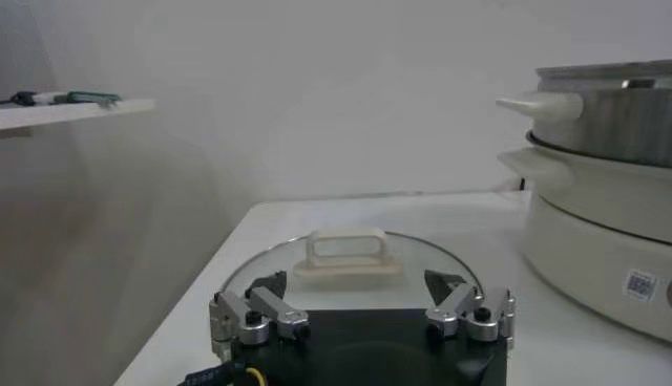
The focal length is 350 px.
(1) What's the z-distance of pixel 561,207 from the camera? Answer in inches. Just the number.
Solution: 12.9
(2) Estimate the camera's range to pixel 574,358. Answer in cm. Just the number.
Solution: 27.2
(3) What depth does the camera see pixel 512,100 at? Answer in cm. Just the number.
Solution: 33.3
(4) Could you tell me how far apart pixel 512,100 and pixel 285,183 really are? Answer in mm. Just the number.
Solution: 444
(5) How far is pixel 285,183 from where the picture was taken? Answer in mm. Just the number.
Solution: 675
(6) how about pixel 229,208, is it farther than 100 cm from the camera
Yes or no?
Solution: No.
